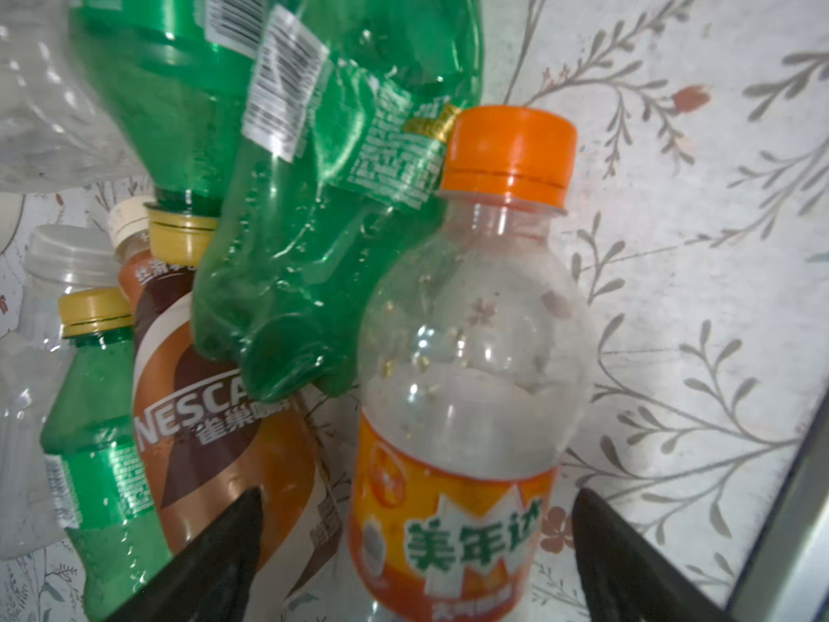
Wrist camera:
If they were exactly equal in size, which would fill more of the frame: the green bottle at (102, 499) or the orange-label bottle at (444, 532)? The orange-label bottle
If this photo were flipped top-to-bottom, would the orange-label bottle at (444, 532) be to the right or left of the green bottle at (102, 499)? Right
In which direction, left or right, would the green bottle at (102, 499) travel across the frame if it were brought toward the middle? Right
